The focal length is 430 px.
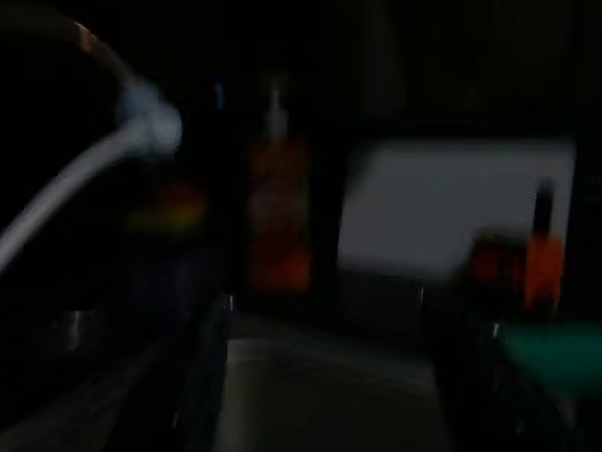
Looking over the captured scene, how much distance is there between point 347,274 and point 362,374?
224 millimetres

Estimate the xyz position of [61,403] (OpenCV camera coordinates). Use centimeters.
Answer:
(-21.5, 15.9, 38.2)

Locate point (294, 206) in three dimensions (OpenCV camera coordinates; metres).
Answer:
(-0.009, -0.027, 0.575)

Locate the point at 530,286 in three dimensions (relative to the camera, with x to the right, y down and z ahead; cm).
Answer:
(27.0, 7.1, 50.7)

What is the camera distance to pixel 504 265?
1.733 feet

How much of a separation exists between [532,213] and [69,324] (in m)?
0.594

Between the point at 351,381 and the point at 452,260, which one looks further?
the point at 452,260

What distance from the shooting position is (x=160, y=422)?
2.62 inches

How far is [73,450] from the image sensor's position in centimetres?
37.0

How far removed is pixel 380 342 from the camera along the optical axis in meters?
0.487

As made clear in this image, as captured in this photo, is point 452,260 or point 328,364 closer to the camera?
point 328,364

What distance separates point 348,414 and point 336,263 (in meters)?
0.283

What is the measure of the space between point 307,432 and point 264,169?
1.058 ft

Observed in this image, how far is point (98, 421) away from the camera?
39.1 cm

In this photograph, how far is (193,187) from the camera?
1.742ft

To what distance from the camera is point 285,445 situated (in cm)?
50.2

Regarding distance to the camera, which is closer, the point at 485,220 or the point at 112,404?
the point at 112,404

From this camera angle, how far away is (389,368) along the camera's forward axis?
1.498 ft

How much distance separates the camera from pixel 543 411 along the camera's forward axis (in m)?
0.069

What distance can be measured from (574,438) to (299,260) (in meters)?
0.528

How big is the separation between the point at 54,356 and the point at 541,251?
54.2cm
